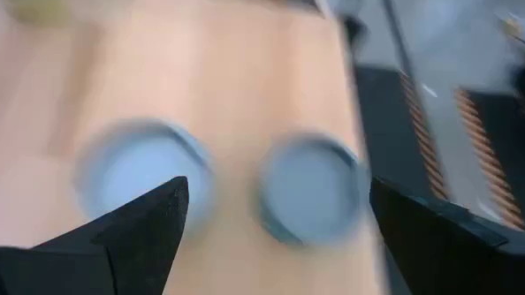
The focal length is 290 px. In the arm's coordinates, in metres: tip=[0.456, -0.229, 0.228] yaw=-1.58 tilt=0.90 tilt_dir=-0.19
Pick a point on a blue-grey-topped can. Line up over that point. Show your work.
Blue-grey-topped can: at (315, 177)
Where the gripper would land: (245, 230)
Gap right in the picture ≈ 0.037 m
Gap up in the picture ≈ 0.027 m
Picture right, in the arm's axes = (cos(yaw), sin(yaw)) = (cos(-1.58), sin(-1.58)) = (-0.009, -1.000)
Picture up, in the arm's axes = (-sin(yaw), cos(yaw)) = (1.000, -0.009)
Move = gap right × picture right + gap up × picture up = 0.037 × (-0.009, -1.000) + 0.027 × (1.000, -0.009) = (0.027, -0.037) m
New position = tip + move = (0.456, -0.229) + (0.027, -0.037) = (0.483, -0.266) m
Length of the move = √(0.027² + (-0.037)²) = 0.046 m
Lined up before the move (within 0.02 m)? 0.046 ≥ 0.02, so no
